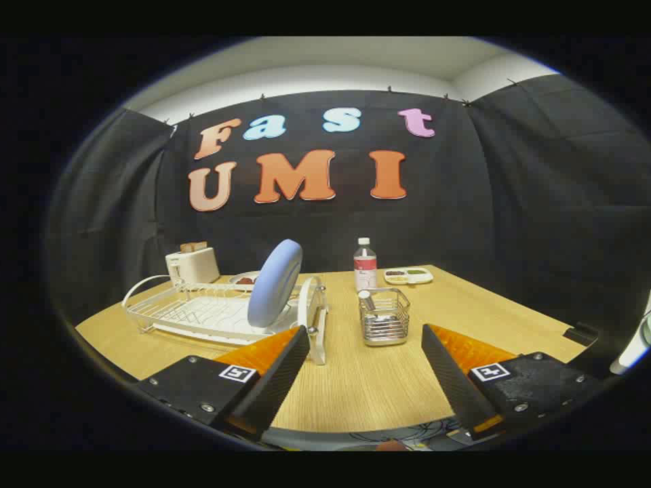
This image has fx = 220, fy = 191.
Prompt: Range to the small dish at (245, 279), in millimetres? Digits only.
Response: 766

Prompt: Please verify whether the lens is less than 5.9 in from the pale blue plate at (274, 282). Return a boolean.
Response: false

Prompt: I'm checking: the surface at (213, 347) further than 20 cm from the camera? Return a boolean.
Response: true

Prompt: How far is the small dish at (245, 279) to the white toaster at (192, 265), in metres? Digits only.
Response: 0.207

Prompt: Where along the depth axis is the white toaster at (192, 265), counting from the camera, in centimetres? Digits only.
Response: 67.5

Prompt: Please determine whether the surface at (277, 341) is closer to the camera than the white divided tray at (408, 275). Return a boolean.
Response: true

